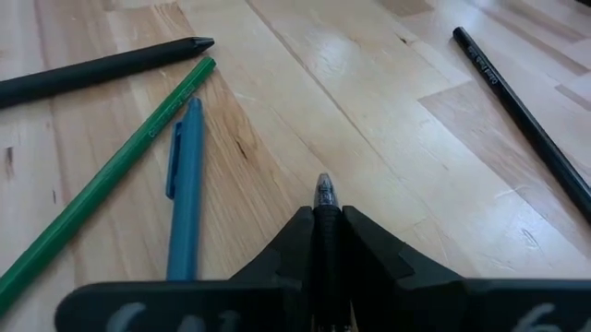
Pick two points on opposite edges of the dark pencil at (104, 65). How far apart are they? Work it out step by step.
True span: about 1.0 cm
Endpoints: (103, 58), (108, 79)
Span in pixels = sqrt((108 - 103)^2 + (79 - 58)^2) = 22 px
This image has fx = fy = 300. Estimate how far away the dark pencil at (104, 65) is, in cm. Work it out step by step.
Depth = focal length * true span / span in pixels = 300 * 1.0 / 22 = 13.6 cm
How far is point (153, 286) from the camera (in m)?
0.035
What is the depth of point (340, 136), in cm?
13.7
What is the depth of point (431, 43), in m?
0.191
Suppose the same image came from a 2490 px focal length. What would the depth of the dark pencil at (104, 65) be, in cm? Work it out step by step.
Depth = focal length * true span / span in pixels = 2490 * 1.0 / 22 = 113.2 cm
